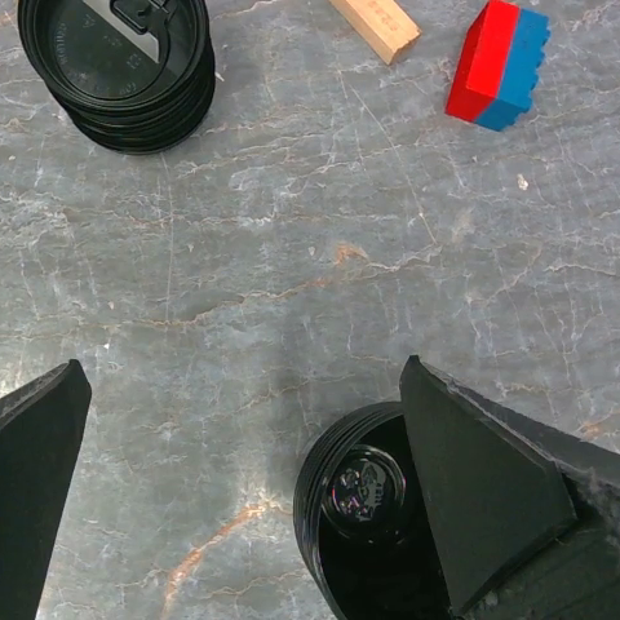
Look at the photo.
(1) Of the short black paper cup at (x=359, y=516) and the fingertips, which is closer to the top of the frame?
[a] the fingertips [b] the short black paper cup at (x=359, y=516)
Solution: a
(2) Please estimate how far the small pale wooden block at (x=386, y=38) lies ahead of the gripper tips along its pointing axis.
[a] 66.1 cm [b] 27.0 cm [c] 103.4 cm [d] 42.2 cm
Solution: b
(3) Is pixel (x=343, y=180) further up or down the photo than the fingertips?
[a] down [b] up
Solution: b
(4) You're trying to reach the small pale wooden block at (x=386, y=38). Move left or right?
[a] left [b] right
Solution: b
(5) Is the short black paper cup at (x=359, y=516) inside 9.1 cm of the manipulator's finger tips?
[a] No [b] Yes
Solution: a
